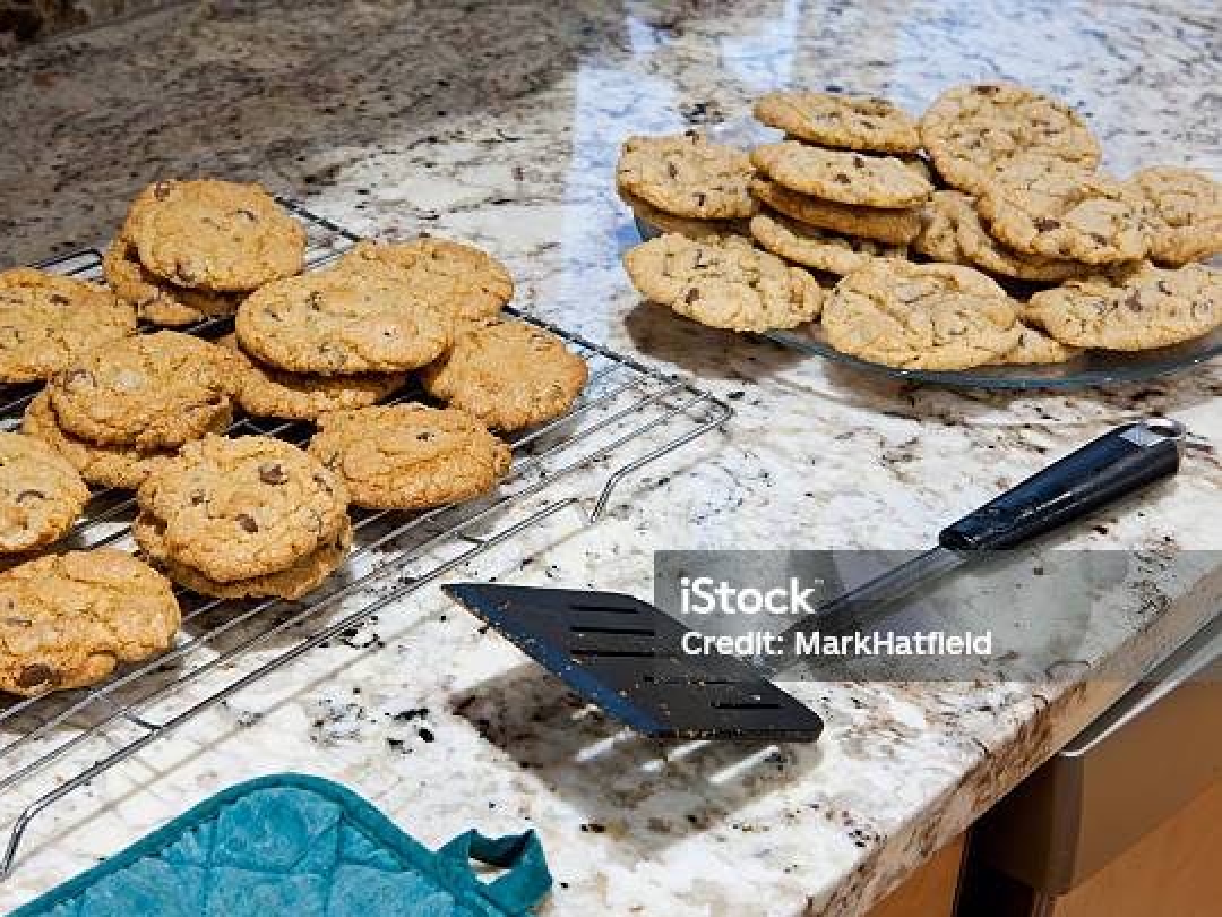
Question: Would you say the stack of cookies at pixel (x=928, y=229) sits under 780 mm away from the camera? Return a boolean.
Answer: False

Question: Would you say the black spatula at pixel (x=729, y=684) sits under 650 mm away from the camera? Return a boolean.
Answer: False

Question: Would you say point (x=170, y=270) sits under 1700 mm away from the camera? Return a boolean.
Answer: True

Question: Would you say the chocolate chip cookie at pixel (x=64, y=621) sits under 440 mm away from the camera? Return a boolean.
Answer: False

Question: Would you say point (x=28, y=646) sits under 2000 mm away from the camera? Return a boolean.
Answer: True

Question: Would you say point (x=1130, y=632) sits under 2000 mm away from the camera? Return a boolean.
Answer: True

